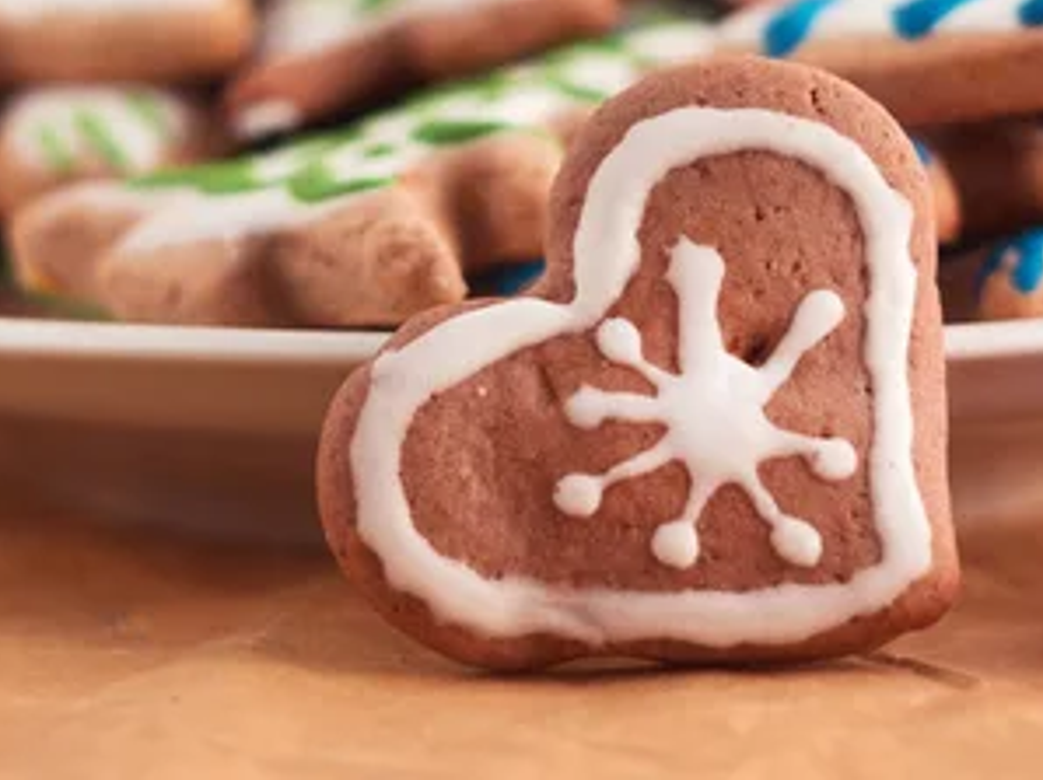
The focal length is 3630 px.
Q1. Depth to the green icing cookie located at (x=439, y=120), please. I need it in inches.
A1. ~16.7 inches

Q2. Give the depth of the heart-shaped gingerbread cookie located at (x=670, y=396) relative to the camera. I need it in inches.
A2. ~14.5 inches

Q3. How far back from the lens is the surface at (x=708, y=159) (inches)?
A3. ~14.6 inches

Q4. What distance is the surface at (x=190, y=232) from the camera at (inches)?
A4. ~16.1 inches

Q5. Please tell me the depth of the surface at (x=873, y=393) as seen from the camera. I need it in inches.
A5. ~14.6 inches

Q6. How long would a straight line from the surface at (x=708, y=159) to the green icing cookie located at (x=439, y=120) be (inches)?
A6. ~2.5 inches

